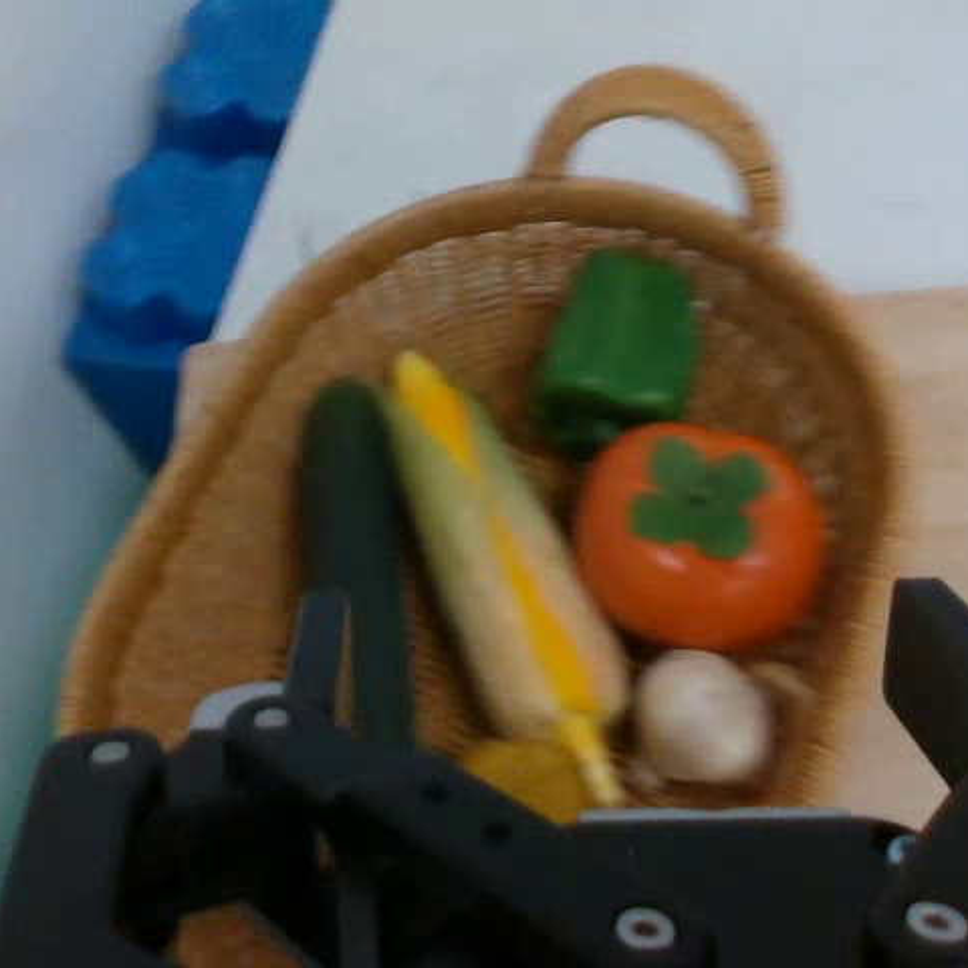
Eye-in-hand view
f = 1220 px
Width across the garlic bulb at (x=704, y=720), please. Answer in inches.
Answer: 1.8 inches
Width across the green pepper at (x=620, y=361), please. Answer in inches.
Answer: 2.2 inches
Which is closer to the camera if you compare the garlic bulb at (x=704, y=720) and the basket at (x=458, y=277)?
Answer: The garlic bulb
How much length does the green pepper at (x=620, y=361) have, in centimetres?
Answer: 8.4 centimetres
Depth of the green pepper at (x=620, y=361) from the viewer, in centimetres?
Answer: 47.8 centimetres
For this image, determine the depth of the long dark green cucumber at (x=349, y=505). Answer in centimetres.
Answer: 48.8 centimetres
